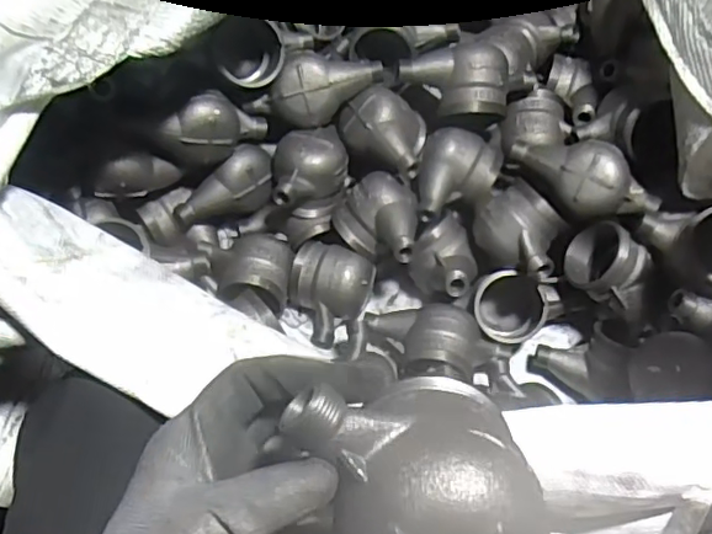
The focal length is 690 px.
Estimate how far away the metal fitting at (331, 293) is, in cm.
77.6
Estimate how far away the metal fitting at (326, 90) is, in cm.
77.3
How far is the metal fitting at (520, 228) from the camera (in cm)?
74.5
